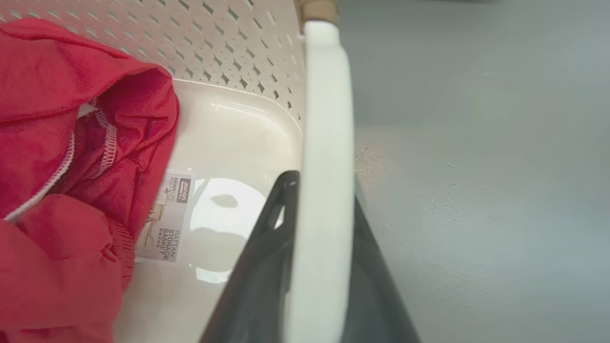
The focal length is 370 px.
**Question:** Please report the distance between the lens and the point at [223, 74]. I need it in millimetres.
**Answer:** Close to 235 millimetres.

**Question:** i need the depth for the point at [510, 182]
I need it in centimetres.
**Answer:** Depth: 20.8 centimetres.

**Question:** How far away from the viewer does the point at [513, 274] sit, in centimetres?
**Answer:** I'd estimate 19.7 centimetres.

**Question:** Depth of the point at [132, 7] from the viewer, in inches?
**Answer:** Roughly 8.0 inches.

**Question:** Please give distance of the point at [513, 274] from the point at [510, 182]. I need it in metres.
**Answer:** It comes to 0.052 metres.

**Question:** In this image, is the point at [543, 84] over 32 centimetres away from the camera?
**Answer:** No

